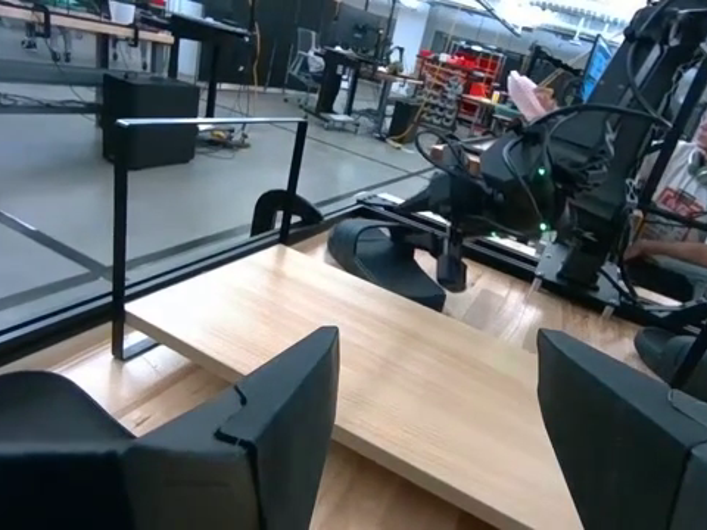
measured depth of point (195, 301) = 15.9 inches
distance point (423, 418) to point (118, 281) = 9.5 inches
distance point (460, 36) to point (601, 439) = 197.9 inches
lens-to-point (550, 253) distance = 30.3 inches
